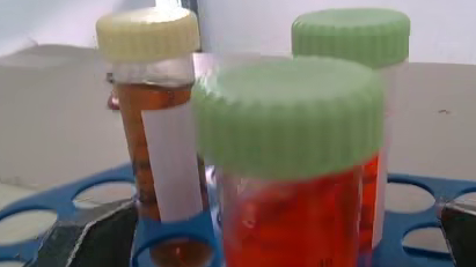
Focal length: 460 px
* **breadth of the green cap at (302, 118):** 34 mm
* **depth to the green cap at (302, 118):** 74 mm
